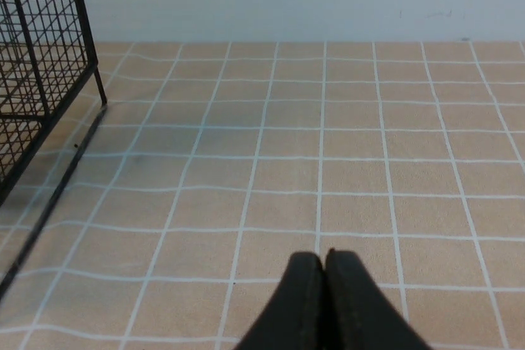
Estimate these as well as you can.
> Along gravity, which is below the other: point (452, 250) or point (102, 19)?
point (452, 250)
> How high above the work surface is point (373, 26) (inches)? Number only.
0.8
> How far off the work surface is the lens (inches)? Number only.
9.9
